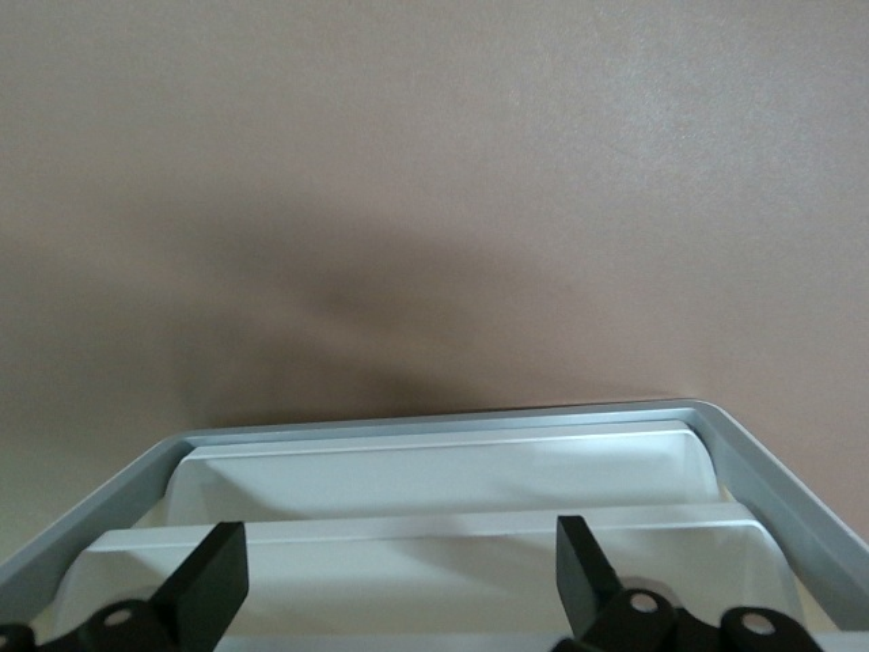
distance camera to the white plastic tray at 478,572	0.184 m
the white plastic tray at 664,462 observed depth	0.237 m
